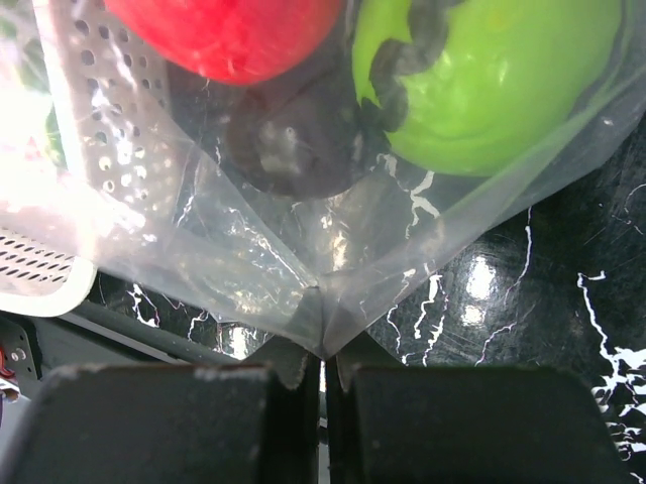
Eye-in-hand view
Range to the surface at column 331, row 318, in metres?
The range from the camera to the surface at column 331, row 318 is 0.113 m.

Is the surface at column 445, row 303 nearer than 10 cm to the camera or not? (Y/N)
N.

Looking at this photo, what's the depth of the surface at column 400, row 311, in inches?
Measured from the camera, the surface at column 400, row 311 is 8.8 in away.

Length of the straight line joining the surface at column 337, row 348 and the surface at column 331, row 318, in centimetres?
A string stretched from the surface at column 337, row 348 to the surface at column 331, row 318 would measure 2.3 cm.

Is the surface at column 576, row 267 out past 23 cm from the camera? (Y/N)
N.

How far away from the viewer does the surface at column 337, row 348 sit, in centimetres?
The depth of the surface at column 337, row 348 is 9.0 cm.

